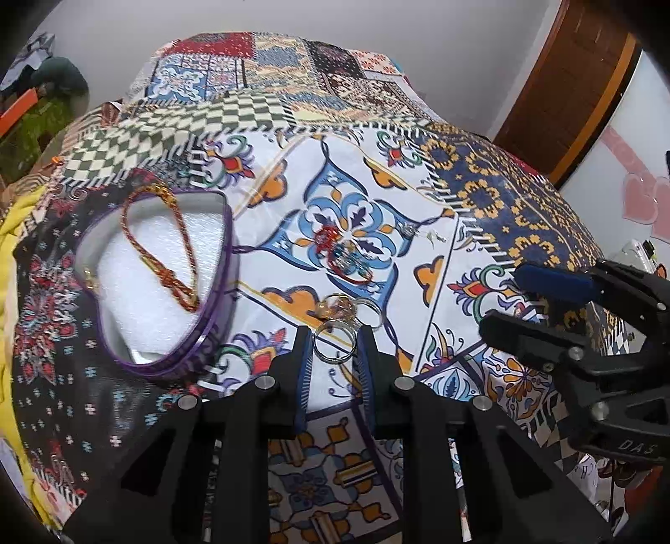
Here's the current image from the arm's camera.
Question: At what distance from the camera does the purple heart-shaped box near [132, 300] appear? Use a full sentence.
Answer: The purple heart-shaped box near [132, 300] is at a depth of 3.7 inches.

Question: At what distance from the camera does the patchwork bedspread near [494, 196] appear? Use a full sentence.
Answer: The patchwork bedspread near [494, 196] is at a depth of 7.4 inches.

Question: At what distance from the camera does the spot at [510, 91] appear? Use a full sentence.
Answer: The spot at [510, 91] is at a depth of 53.6 inches.

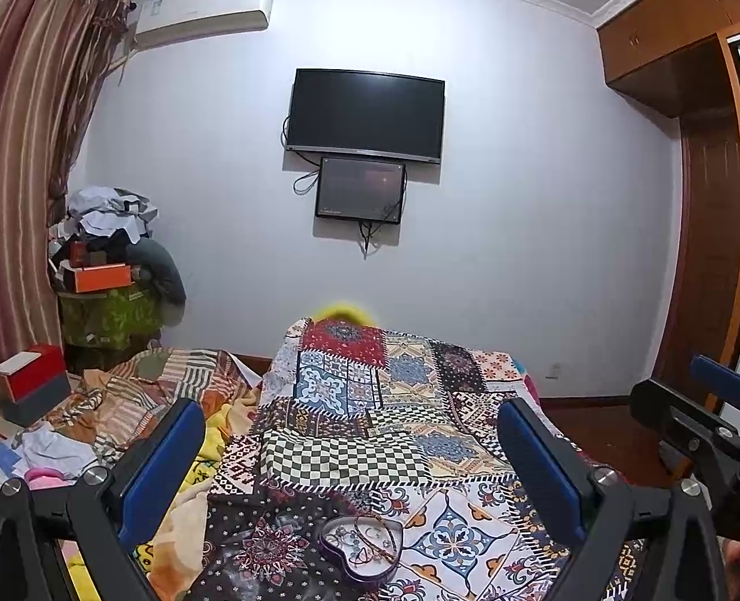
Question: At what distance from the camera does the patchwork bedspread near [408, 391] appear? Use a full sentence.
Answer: The patchwork bedspread near [408, 391] is at a depth of 34.7 inches.

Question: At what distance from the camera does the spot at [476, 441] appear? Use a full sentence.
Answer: The spot at [476, 441] is at a depth of 27.4 inches.

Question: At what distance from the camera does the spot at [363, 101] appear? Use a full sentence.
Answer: The spot at [363, 101] is at a depth of 58.4 inches.

